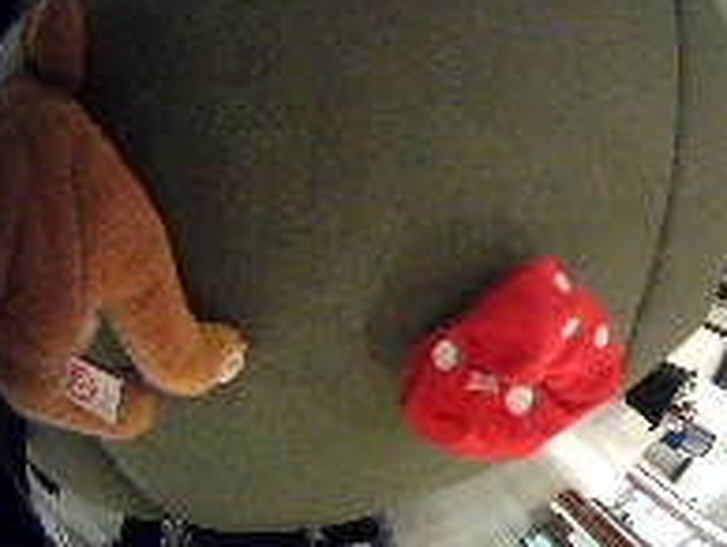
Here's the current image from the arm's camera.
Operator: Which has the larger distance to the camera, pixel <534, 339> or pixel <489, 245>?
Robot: Pixel <489, 245>.
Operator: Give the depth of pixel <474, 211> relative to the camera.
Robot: 13.8 cm.
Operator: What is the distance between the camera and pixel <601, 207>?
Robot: 15.2 cm.
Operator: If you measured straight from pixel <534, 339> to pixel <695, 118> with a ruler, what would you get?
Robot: 37.4 cm.
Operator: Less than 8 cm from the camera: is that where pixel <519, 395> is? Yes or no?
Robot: No.
